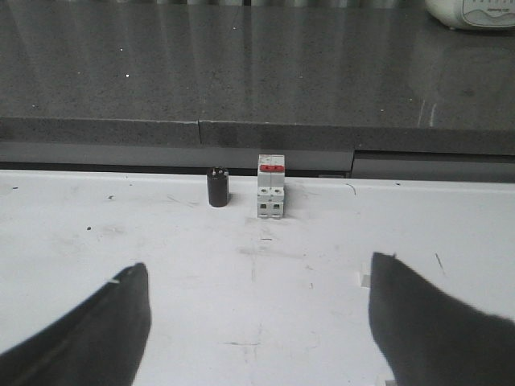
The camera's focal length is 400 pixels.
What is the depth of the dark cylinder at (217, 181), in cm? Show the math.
Actual size: about 5.8 cm
Endpoints: (217, 167), (217, 207)
Apparent size = 207 - 167 = 40 px
Depth = focal length * actual size / apparent size = 400 * 5.8 / 40 = 58.0 cm
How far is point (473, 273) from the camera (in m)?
0.468
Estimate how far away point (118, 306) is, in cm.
9.3
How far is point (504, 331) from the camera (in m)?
0.075
